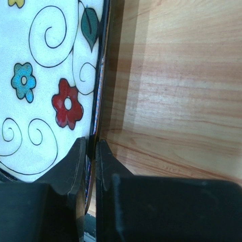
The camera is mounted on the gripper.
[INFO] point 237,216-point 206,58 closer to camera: Point 237,216
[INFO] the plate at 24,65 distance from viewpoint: 18.3 centimeters
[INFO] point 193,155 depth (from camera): 13.6 centimeters
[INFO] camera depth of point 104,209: 4.9 centimeters
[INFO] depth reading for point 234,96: 12.2 centimeters
